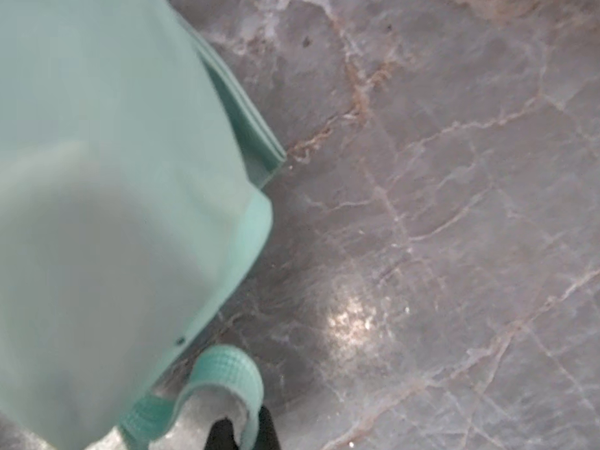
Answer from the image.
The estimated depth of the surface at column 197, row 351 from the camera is 10.5cm.
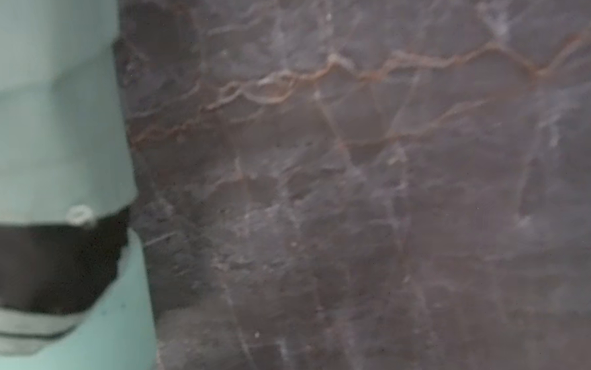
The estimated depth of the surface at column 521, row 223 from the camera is 9.3cm.
